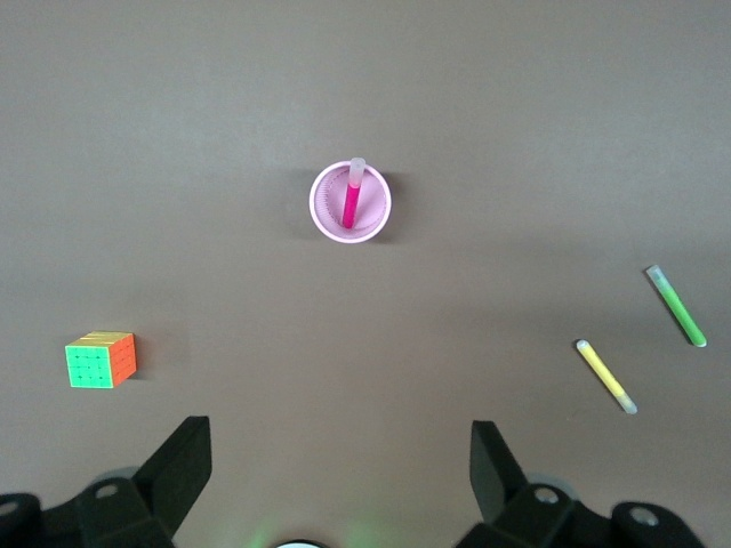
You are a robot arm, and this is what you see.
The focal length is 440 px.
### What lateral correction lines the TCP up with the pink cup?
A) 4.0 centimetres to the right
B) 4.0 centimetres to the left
B

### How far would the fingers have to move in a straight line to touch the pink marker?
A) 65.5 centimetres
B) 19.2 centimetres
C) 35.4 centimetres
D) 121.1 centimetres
C

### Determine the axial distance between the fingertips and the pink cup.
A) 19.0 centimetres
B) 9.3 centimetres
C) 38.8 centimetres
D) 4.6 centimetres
C

